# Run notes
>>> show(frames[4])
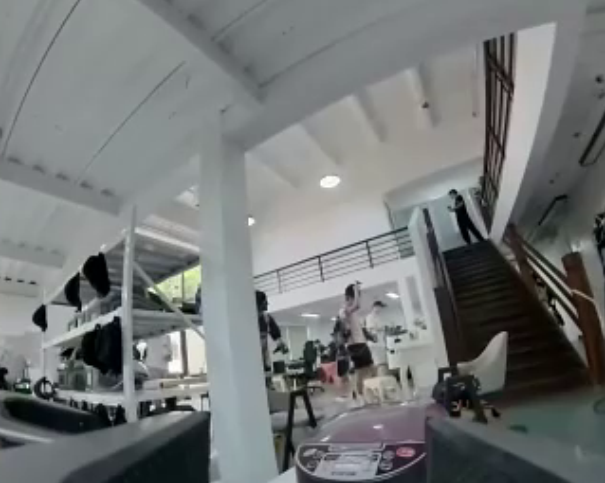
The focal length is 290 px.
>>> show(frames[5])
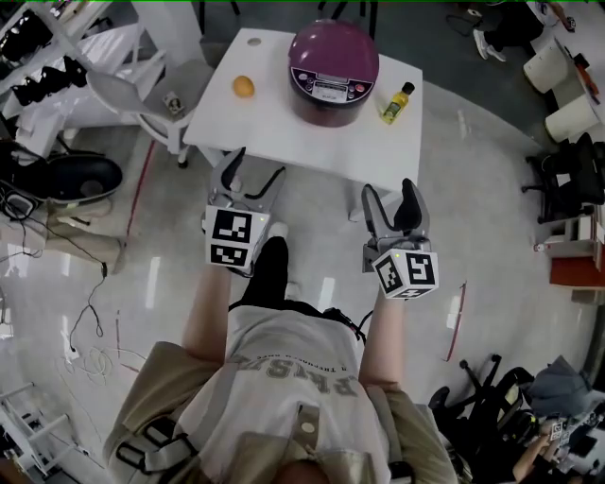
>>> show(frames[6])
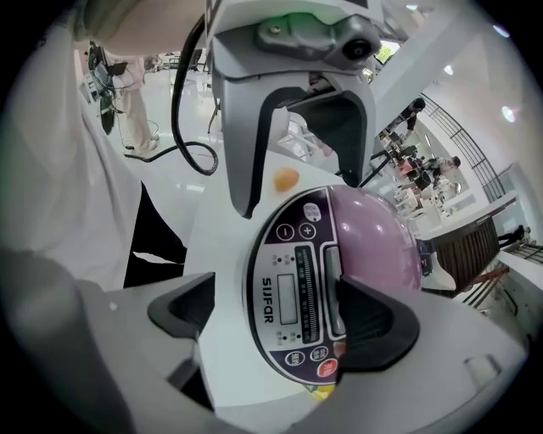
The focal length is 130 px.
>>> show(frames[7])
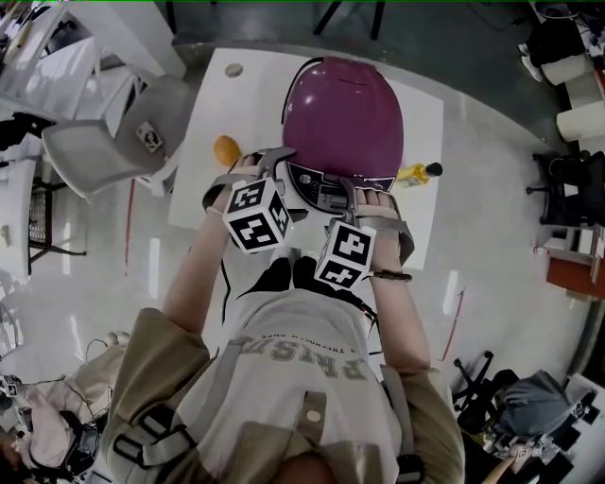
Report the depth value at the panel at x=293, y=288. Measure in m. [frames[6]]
0.09m.
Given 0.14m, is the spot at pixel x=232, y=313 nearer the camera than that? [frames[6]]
No.
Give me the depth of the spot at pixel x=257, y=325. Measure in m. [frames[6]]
About 0.08m from the camera.
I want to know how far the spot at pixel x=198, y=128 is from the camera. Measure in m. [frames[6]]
It's 1.32m away.
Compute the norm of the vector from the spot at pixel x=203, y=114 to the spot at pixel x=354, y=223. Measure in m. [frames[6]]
About 2.30m.
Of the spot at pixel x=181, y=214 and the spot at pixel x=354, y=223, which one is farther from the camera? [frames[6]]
The spot at pixel x=181, y=214 is the more distant one.
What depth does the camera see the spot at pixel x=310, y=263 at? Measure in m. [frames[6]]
0.10m or so.
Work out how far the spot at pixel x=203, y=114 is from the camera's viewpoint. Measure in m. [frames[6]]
Approximately 1.45m.
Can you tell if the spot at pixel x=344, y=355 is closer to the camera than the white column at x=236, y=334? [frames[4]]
No.
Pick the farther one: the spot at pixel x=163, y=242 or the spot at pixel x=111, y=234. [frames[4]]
The farther one is the spot at pixel x=111, y=234.
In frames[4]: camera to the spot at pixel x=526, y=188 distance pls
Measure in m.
That's 3.05m.
